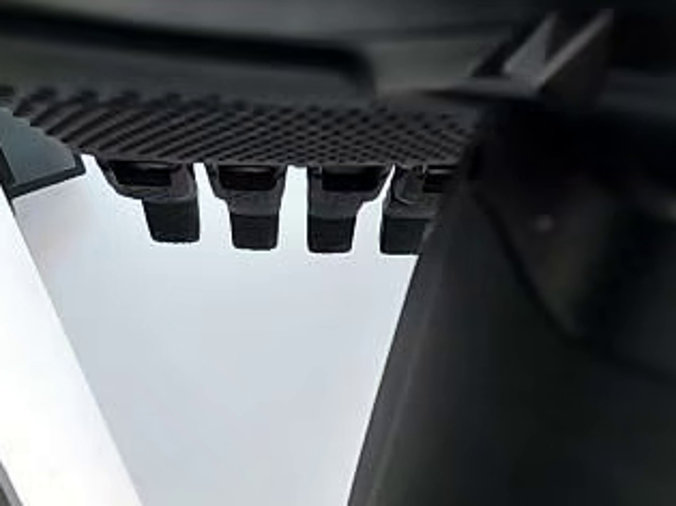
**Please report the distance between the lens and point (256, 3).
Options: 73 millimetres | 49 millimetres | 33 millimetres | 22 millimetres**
49 millimetres

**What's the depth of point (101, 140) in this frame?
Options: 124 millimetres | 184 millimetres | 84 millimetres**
84 millimetres

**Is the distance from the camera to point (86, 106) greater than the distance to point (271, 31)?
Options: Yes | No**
Yes

